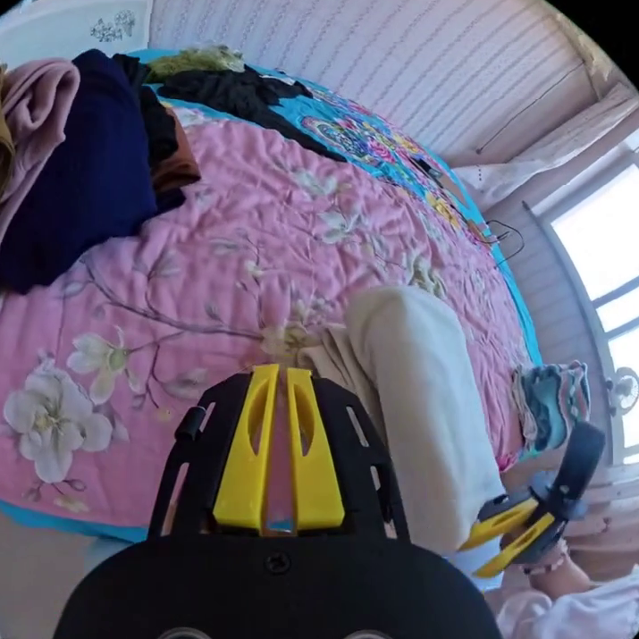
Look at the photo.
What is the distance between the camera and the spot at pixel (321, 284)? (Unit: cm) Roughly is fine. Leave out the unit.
42
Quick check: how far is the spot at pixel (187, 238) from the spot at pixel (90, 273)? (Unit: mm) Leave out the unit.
148
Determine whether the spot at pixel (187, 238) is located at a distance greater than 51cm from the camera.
No
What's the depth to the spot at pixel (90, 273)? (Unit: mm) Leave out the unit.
232
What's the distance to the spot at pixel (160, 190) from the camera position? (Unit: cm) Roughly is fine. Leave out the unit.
33
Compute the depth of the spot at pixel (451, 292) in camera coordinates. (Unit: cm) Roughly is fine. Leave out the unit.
68
